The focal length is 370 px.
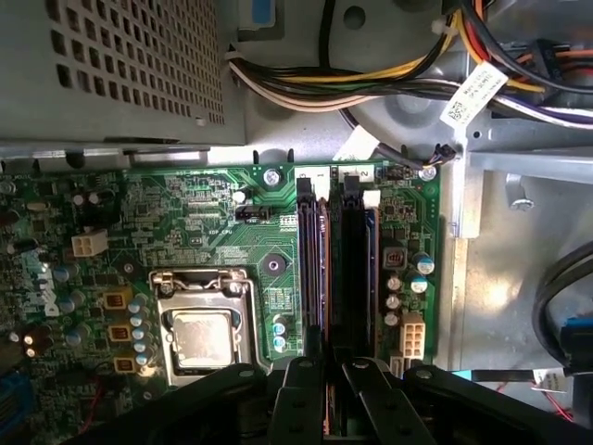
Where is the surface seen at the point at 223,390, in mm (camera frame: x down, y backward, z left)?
(42, -93, 19)

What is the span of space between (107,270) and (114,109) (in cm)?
14.9

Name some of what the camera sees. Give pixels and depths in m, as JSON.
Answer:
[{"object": "CPU socket", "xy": [206, 335], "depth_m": 0.188}]

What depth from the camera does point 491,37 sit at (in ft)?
0.308

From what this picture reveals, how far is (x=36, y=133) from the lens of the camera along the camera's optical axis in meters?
0.045

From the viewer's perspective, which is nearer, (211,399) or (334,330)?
(211,399)

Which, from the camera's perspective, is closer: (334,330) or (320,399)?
(320,399)

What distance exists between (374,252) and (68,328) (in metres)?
0.170

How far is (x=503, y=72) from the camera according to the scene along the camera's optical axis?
137 millimetres

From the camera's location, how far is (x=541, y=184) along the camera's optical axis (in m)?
0.185

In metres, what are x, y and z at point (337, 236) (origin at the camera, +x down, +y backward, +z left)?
(0.005, -0.162, -0.018)

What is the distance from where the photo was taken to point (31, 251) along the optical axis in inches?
7.43

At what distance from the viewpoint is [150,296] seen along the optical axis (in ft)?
0.618

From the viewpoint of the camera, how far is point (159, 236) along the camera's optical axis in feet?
0.601

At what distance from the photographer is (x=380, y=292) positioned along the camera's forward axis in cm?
17.4

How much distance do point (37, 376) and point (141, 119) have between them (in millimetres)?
206

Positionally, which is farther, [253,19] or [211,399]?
[253,19]

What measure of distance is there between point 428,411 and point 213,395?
57 millimetres
